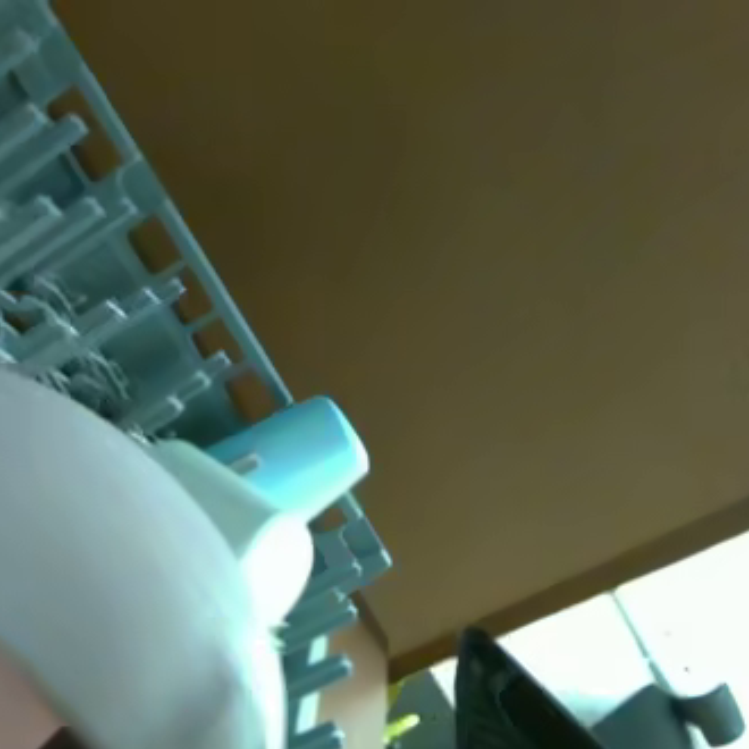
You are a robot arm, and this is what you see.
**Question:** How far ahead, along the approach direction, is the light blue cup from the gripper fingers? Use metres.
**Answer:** The light blue cup is 0.314m ahead.

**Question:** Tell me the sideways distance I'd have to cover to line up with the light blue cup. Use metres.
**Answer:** 0.018m left, more or less.

